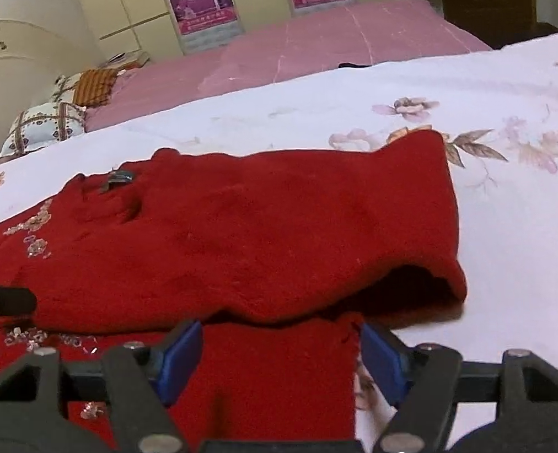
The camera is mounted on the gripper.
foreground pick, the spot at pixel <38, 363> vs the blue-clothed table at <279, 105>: no blue-clothed table visible
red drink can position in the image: no red drink can in this image
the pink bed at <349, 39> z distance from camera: 130.5 cm
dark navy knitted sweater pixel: no dark navy knitted sweater in this image
